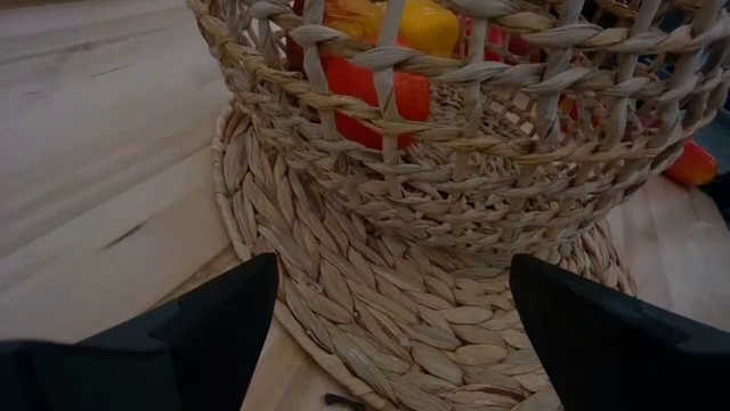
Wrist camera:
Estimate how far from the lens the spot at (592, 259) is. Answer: Around 31.3 centimetres.
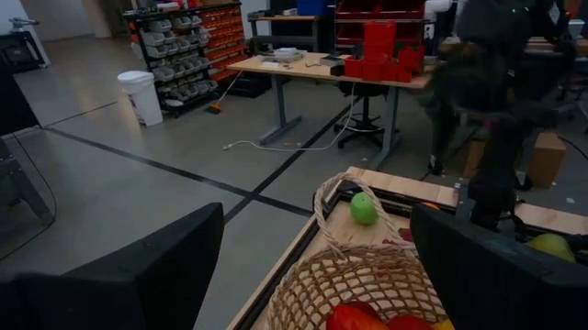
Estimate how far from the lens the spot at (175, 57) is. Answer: Around 407.1 centimetres.
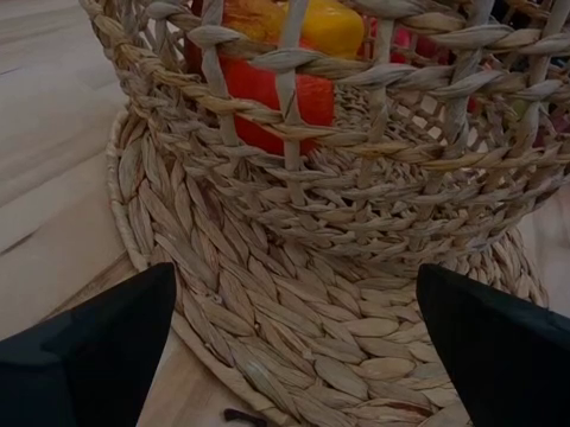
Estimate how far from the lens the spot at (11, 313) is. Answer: Around 15.7 centimetres.
